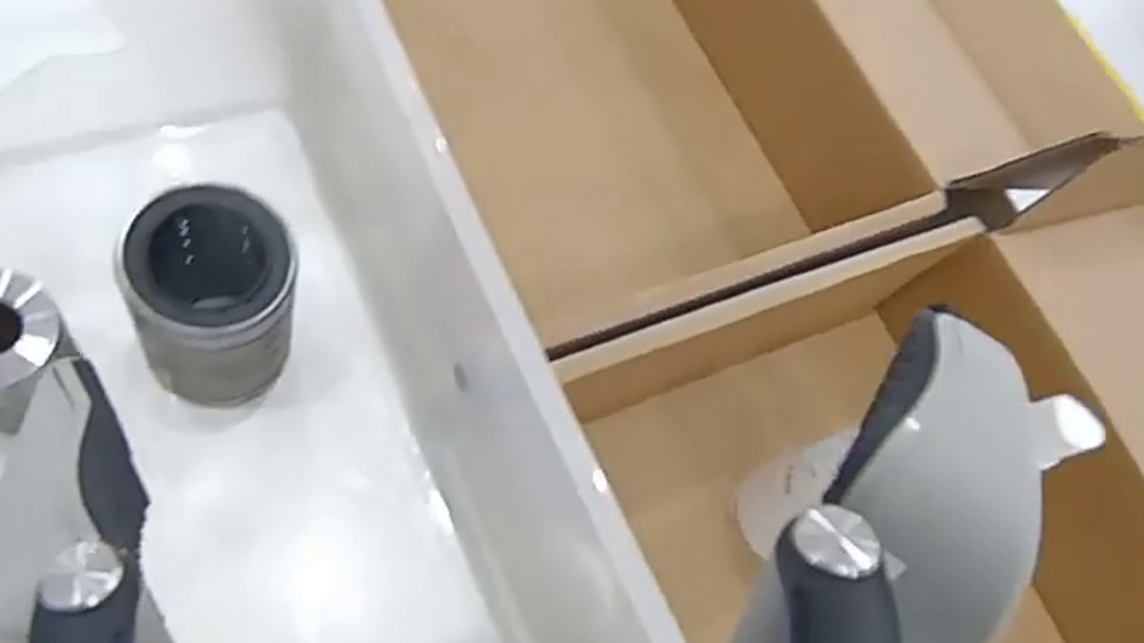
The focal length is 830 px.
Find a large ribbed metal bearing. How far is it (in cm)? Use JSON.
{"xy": [203, 260], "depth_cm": 26.5}
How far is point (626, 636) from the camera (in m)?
0.215
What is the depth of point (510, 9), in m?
0.397
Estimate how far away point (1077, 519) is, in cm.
32.2
